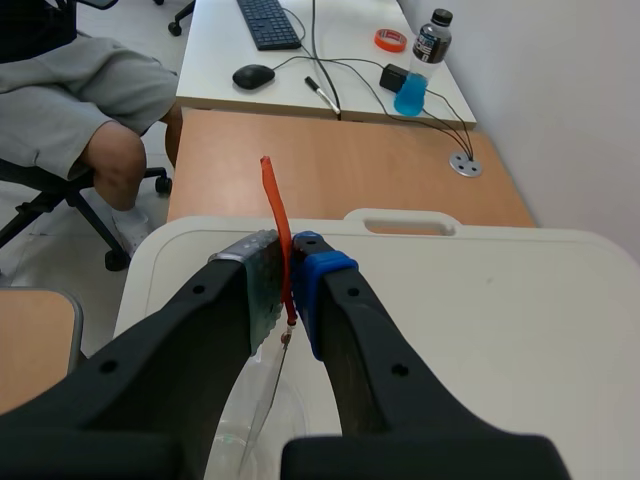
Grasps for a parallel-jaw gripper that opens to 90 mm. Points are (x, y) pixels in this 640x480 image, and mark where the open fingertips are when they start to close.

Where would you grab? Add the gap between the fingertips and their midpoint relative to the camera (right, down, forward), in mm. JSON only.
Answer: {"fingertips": [[250, 440], [293, 329]], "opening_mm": 87, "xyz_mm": [-39, 107, 293]}

